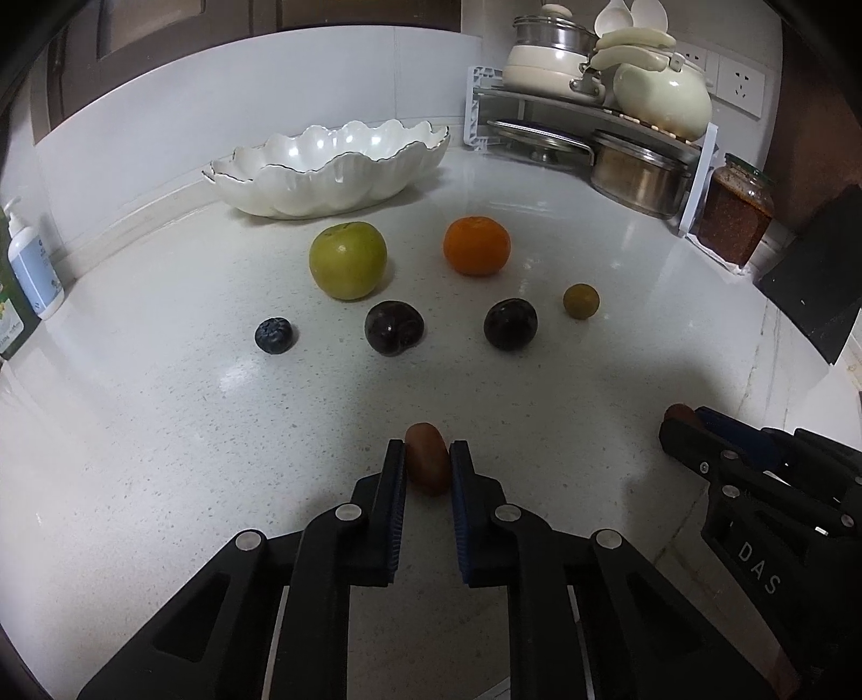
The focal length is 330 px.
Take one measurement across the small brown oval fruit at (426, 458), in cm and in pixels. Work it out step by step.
Real size ≈ 2.8 cm
Opposite edges: (424, 423), (430, 495)
Apparent size = √((430 − 424)² + (495 − 423)²) = 72 px
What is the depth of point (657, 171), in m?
0.305
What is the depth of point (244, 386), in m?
0.154
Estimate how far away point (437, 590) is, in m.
0.096
